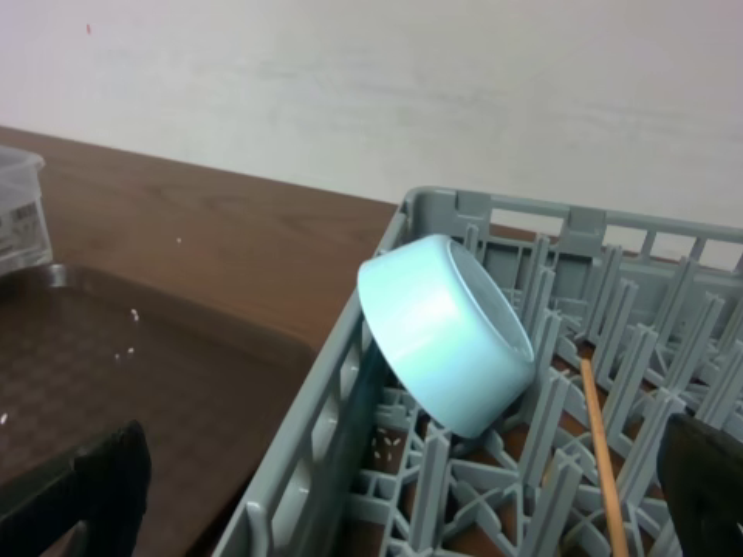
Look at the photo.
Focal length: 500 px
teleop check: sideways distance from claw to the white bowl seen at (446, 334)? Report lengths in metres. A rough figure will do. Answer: 0.02 m right
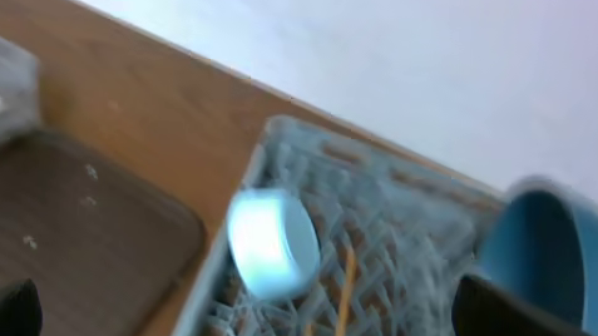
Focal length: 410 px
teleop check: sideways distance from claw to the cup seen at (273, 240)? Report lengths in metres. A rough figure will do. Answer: 0.02 m right
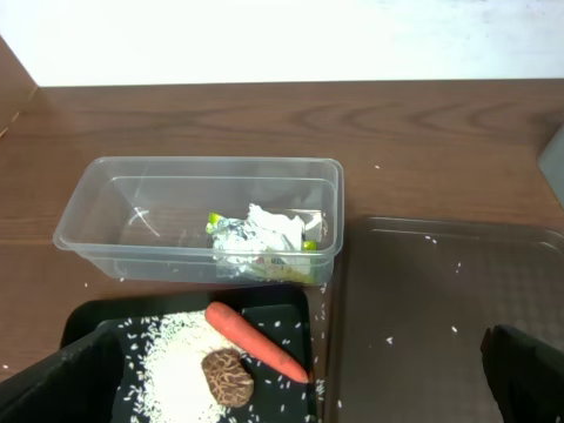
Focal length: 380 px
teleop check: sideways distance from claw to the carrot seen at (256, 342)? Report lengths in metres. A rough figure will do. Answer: 0.05 m left
